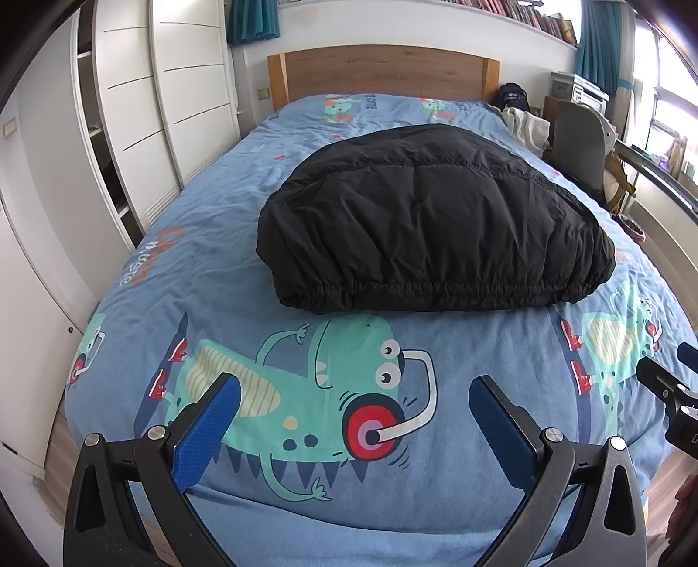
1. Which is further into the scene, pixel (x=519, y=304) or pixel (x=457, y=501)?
pixel (x=519, y=304)
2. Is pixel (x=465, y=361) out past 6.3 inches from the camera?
yes
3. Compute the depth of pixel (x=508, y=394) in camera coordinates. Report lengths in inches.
9.7
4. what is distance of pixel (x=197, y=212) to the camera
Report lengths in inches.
22.4
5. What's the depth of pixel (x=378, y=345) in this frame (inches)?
11.9
